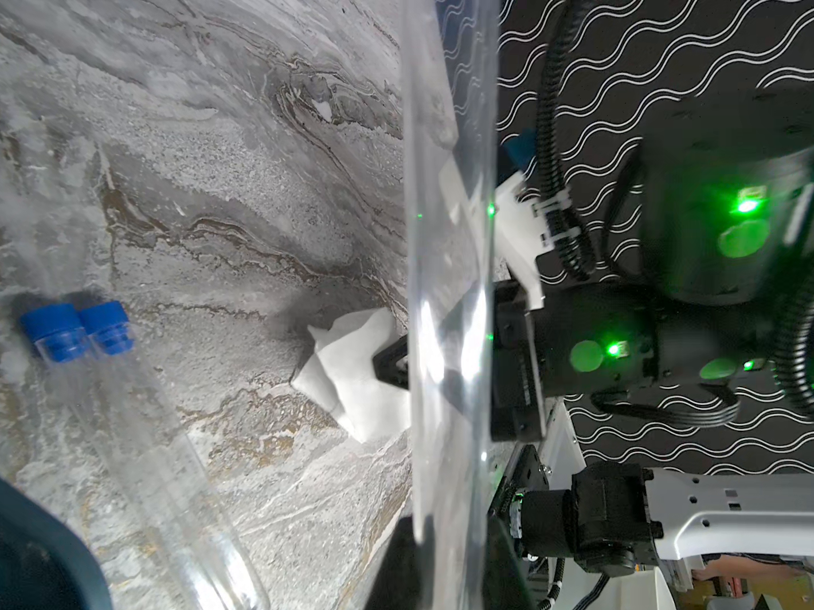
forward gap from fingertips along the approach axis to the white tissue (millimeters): 155
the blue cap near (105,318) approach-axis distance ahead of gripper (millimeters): 86
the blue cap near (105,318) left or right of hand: left
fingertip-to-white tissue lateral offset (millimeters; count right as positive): -62
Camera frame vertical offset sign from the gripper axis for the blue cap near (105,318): up
